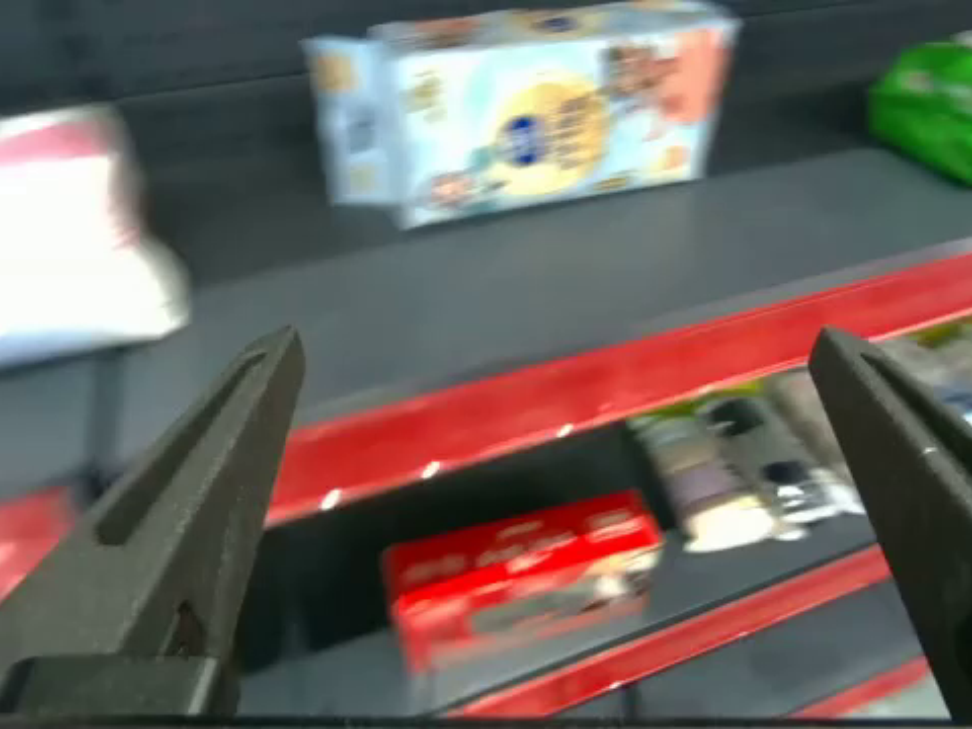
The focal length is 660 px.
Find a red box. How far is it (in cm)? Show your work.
Pixel: (501, 584)
Opposite edges: (394, 612), (658, 550)
Size in pixels = √((658 − 394)² + (612 − 550)²) = 271 px
True size ≈ 24.5 cm
Distance from the camera = focal length × true size / size in pixels = 660 × 24.5 / 271 = 59.7 cm
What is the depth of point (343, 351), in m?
0.346
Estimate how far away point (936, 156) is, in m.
0.483
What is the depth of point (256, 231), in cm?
44.1
